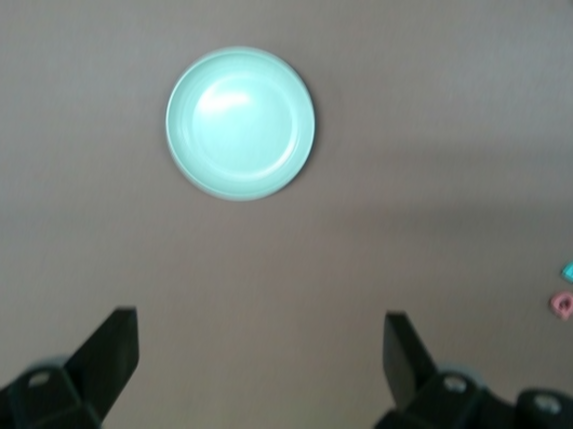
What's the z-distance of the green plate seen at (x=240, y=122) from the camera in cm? 58.1
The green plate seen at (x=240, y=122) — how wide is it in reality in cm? 20.1
